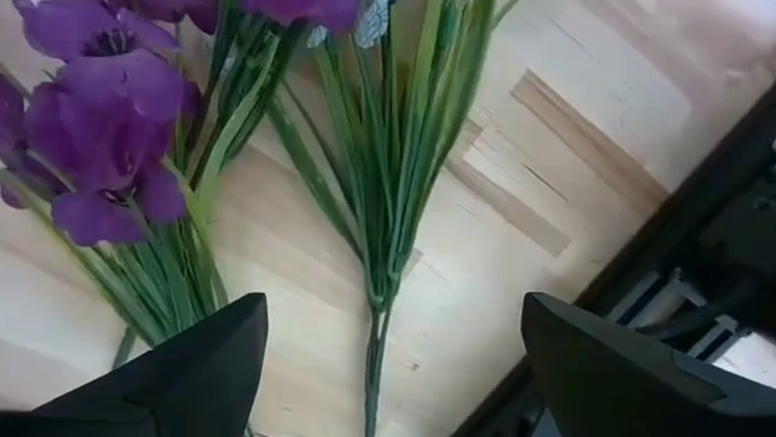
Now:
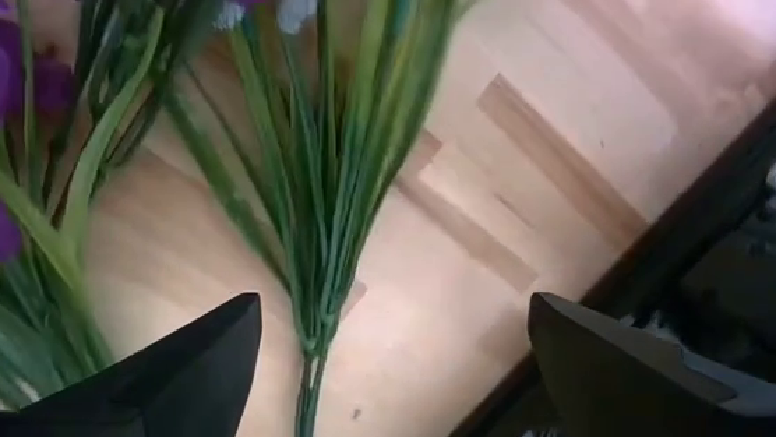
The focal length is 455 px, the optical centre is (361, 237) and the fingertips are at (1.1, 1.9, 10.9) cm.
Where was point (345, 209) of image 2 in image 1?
[407, 184]
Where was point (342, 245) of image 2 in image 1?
[405, 213]
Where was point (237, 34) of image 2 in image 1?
[321, 50]
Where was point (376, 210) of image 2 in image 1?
[431, 185]
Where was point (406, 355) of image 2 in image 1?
[457, 315]
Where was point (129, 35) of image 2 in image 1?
[249, 58]
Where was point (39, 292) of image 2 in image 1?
[177, 253]
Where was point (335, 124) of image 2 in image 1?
[398, 117]
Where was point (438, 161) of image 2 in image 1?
[480, 144]
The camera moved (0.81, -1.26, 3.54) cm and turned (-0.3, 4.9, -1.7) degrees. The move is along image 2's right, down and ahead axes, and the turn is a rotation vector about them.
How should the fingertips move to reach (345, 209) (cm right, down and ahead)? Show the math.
Same point in image 1: (407, 184)
Lens distortion: small
Corrected for the turn = (407, 184) rotated by (0.3, -4.9, 1.7) degrees = (370, 183)
Disparity in y = 183 − 209 = -26 px
Pixels from centre = 183 − 237 = -54 px
Depth = (focal length × move down − pixels from centre × move ahead) ÷ disparity = (455 × (-1.26) − (-54) × 3.54) ÷ (-26) = (-573.3 − (-191.16)) ÷ (-26) = -382.14 ÷ (-26) = 14.7 cm
Right of the camera = (x − centre x) × depth ÷ focal length = (345 − 361) × 14.7 ÷ 455 = -0.5 cm
Down from the camera = (y − centre y) × depth ÷ focal length = (209 − 237) × 14.7 ÷ 455 = -0.9 cm
Offset = (right, down, depth) − fingertips = (-0.5, -0.9, 14.7) − (1.1, 1.9, 10.9) = (-1.6, -2.8, 3.8) cm
Between the fingers? no
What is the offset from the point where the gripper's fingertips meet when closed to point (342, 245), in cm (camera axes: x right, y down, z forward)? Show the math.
Same point in image 1: (405, 213)
Lens distortion: small
Corrected for the turn = (405, 213) rotated by (0.3, -4.9, 1.7) degrees = (367, 211)
Disparity in y = 211 − 245 = -34 px
Pixels from centre = 211 − 237 = -26 px
Depth = (focal length × move down − pixels from centre × move ahead) ÷ disparity = (455 × (-1.26) − (-26) × 3.54) ÷ (-34) = (-573.3 − (-92.04)) ÷ (-34) = -481.26 ÷ (-34) = 14.2 cm
Right of the camera = (x − centre x) × depth ÷ focal length = (342 − 361) × 14.2 ÷ 455 = -0.6 cm
Down from the camera = (y − centre y) × depth ÷ focal length = (245 − 237) × 14.2 ÷ 455 = 0.2 cm
Offset = (right, down, depth) − fingertips = (-0.6, 0.2, 14.2) − (1.1, 1.9, 10.9) = (-1.7, -1.7, 3.3) cm
Between the fingers? no
